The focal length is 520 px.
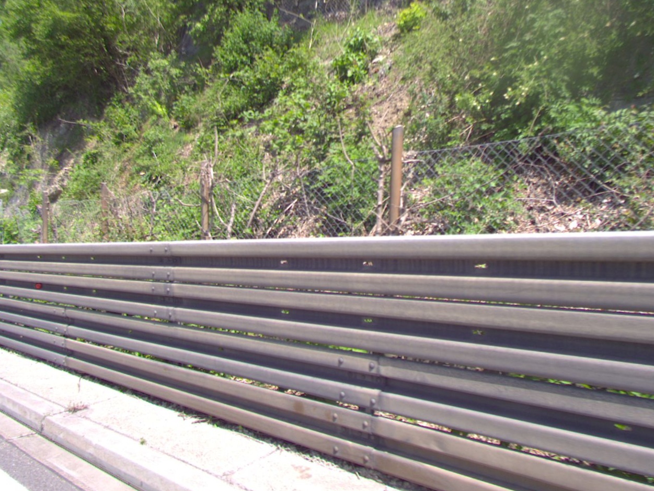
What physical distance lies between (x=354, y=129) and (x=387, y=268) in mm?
5490

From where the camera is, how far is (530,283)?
2319mm

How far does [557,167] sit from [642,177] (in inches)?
40.2

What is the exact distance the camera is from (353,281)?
2.90 m

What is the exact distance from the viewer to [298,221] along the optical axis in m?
6.92

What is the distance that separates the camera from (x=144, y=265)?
14.1 ft

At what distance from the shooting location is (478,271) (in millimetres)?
2461

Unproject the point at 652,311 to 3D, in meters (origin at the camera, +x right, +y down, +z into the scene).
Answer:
(1.41, 0.28, 2.30)

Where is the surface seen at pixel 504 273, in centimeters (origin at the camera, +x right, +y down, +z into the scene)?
(80, 12, 238)

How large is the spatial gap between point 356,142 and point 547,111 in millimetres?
2903

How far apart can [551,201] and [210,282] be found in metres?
3.76

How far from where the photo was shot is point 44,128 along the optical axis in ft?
82.1

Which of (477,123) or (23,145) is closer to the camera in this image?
(477,123)

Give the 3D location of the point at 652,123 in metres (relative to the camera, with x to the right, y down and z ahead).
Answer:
(3.18, -1.15, 5.18)

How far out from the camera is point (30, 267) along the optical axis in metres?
5.85

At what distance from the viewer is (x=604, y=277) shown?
212cm

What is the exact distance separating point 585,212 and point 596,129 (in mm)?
1167

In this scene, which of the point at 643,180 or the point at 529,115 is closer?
the point at 643,180

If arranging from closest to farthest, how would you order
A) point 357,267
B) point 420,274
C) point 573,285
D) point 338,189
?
point 573,285
point 420,274
point 357,267
point 338,189

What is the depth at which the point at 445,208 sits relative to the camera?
6.23 m

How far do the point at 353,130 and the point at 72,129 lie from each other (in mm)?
21169

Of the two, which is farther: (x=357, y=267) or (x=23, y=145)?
(x=23, y=145)

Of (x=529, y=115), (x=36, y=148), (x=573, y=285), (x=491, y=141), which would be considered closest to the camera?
(x=573, y=285)
